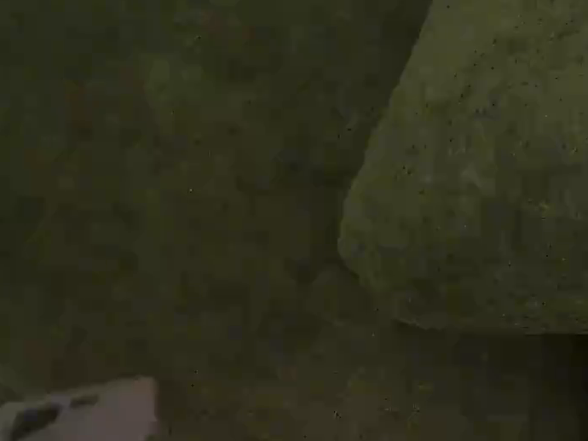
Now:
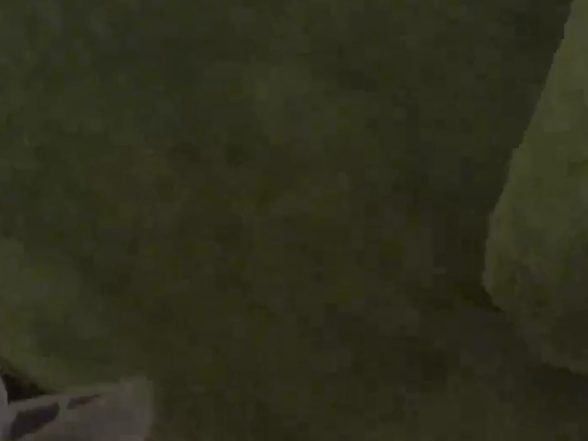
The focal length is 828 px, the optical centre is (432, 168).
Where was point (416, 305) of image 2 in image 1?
[286, 273]
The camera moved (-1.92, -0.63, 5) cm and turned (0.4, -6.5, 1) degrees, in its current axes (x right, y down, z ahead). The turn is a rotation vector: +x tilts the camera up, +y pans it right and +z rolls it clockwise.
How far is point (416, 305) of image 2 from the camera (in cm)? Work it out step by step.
In image 1: (286, 273)
Lens distortion: small
With the camera's turn undone = (286, 273) rotated by (-0.4, 6.5, -1) degrees = (383, 279)
Parallax in x = 383 - 416 = -33 px
Pixels from centre = 383 - 432 = -49 px
Depth = (focal length * move right - pixels from centre * move ahead) / parallax = (828 * (-1.92) - (-49) * 5) / (-33) = (-1589.76 - (-245)) / (-33) = -1344.76 / (-33) = 40.8 cm
